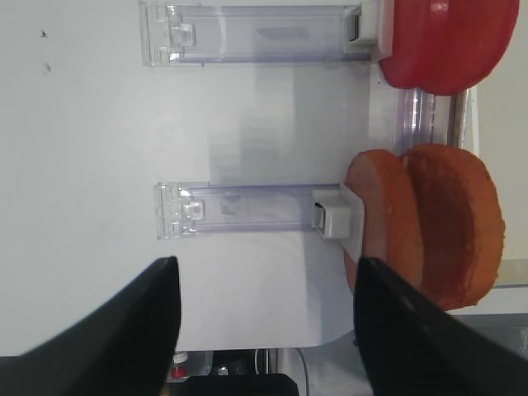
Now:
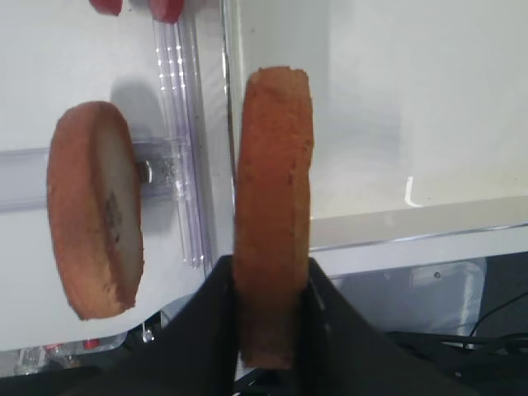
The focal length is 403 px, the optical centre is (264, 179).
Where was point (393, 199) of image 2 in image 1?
out of view
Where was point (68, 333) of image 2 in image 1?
[280, 342]
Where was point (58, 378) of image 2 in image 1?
[258, 384]
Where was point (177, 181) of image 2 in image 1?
hidden
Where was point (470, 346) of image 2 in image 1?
out of view
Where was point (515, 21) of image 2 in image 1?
out of view
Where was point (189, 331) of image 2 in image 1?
on the gripper
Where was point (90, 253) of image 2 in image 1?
[416, 262]
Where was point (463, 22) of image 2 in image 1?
out of view
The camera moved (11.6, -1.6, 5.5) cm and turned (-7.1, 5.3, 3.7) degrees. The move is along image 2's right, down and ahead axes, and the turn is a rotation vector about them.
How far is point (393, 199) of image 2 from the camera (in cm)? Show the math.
In image 1: out of view, so can't triangulate
Estimated depth ≈ 27.0 cm
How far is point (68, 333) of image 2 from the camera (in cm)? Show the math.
In image 1: (280, 342)
Lens distortion: small
With the camera's turn undone = (280, 342) rotated by (7.1, -5.3, -3.7) degrees = (251, 286)
Disparity in x = 251 - 68 = 183 px
Pixels from centre = 251 - 264 = -13 px
Depth = (focal length · move right - pixels from centre · move ahead) / disparity = (403 · 11.6 - (-13) · 5.5) / 183 = (4674.8 - (-71.5)) / 183 = 4746.3 / 183 = 25.9 cm
